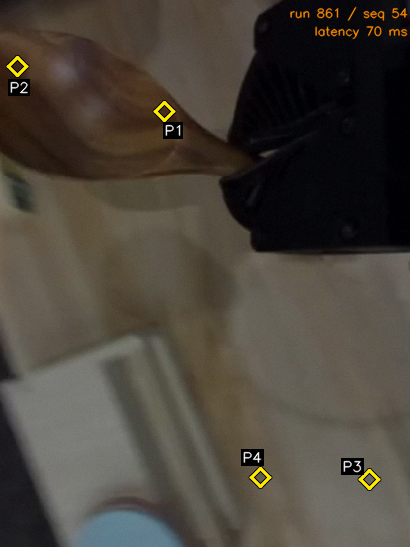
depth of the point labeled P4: 13.8 inches
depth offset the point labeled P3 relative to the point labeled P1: 6.0 inches
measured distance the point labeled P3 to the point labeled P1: 12.5 inches
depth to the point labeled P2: 6.9 inches
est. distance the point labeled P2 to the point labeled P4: 13.1 inches
